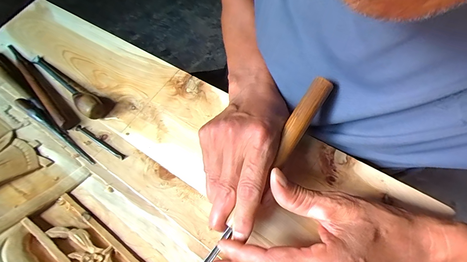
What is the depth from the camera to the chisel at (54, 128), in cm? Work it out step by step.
Edges: (18, 98), (94, 163)
Physical size across the view ≈ 13.0 cm
Apparent size = √((94 − 18)² + (163 − 98)²) = 100 px
Focal length ≈ 260 px
Distance = focal length × physical size / apparent size = 260 × 13.0 / 100 = 33.8 cm
